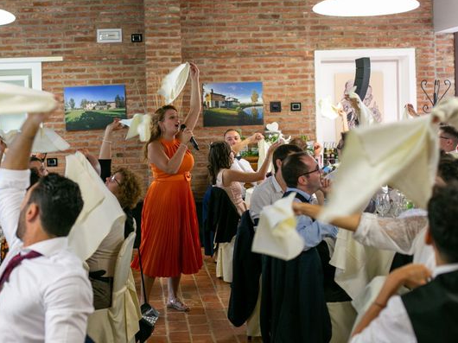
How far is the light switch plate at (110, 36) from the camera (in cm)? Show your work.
Endpoints: (96, 36), (122, 35)
Actual span ≈ 34.8 cm
Apparent span = sqrt((122 - 96)^2 + (36 - 35)^2) = 26 px
Focal length ≈ 620 px
Distance from the camera = focal length * actual span / apparent span = 620 * 34.8 / 26 = 829.8 cm
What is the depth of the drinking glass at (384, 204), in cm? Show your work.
Endpoints: (384, 193), (383, 216)
Actual span ≈ 14.7 cm
Apparent span = sqrt((384 - 383)^2 + (216 - 193)^2) = 23 px
Distance from the camera = focal length * actual span / apparent span = 620 * 14.7 / 23 = 396.3 cm
